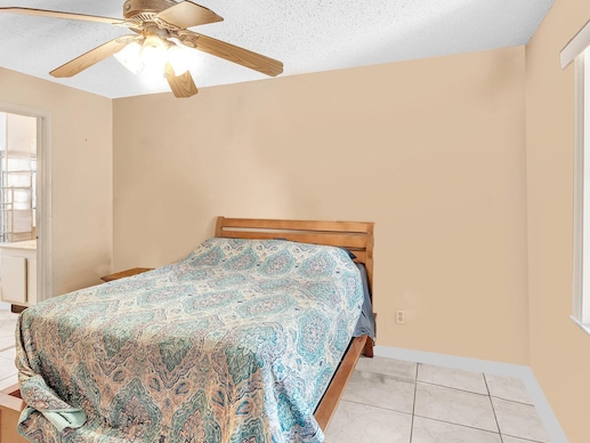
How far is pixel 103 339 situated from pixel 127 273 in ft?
7.40

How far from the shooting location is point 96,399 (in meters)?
1.59

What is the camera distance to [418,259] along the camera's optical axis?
300cm

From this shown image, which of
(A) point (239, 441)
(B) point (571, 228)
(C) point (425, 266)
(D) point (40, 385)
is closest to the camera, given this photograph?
(A) point (239, 441)

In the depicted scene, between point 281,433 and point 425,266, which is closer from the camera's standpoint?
point 281,433

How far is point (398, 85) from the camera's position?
301cm

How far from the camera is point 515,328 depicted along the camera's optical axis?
2.79 meters

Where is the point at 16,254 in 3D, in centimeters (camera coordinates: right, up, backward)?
(-299, -35, -397)

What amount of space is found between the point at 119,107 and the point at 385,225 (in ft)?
10.0

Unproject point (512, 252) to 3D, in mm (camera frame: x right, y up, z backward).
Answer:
(1524, -217, -2772)

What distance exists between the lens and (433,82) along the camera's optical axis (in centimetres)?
292

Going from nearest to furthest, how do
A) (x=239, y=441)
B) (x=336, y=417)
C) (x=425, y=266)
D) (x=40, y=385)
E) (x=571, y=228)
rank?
(x=239, y=441), (x=40, y=385), (x=571, y=228), (x=336, y=417), (x=425, y=266)

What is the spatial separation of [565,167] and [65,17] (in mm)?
2447

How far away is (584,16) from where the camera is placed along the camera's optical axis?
5.69 ft

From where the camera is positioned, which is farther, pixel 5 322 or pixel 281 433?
pixel 5 322

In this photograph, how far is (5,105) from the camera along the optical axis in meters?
3.02

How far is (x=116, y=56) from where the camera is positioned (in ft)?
6.17

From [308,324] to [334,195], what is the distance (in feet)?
5.08

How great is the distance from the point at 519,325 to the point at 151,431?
8.17 feet

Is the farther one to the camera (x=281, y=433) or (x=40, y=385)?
(x=40, y=385)

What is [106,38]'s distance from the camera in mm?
2459

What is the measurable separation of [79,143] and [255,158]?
5.93ft

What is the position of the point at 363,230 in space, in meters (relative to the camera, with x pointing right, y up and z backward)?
(0.54, -0.07, -3.10)
